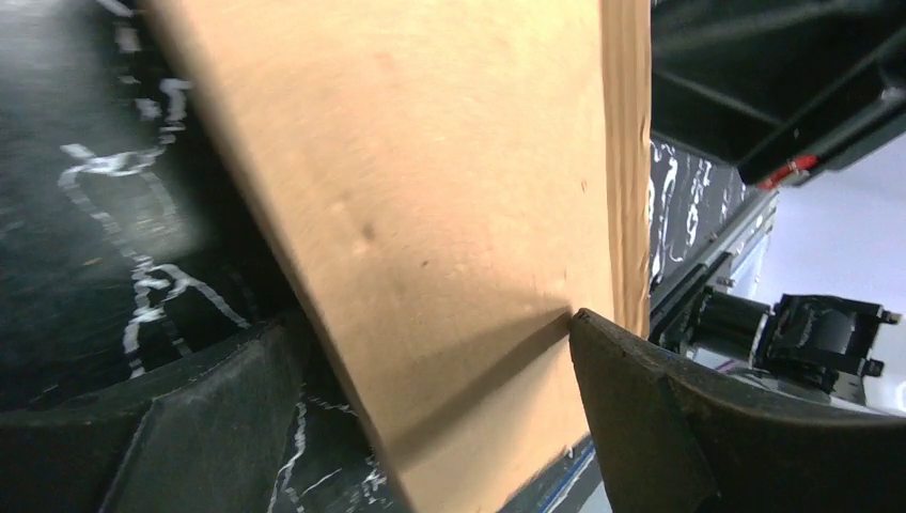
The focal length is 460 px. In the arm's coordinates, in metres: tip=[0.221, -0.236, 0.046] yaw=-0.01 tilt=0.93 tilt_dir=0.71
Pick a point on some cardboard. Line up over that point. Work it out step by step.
Cardboard: at (428, 125)
Going straight down, the gripper lands at: (437, 315)
Gap right in the image ≈ -0.022 m
Gap up in the image ≈ 0.060 m
Image right, in the arm's axes = (cos(yaw), sin(yaw)) = (cos(-0.01), sin(-0.01)) = (1.000, -0.010)
Image up, in the arm's axes = (-sin(yaw), cos(yaw)) = (0.010, 1.000)
Move = gap right * image right + gap up * image up = -0.022 * (1.000, -0.010) + 0.060 * (0.010, 1.000) = (-0.021, 0.060) m
Target = tip + move = (0.221, -0.236) + (-0.021, 0.060) = (0.200, -0.176) m
Length of the move = sqrt((-0.021)^2 + 0.060^2) = 0.064 m
Lined up before moving (within 0.02 m)? 0.064 >= 0.02, so no
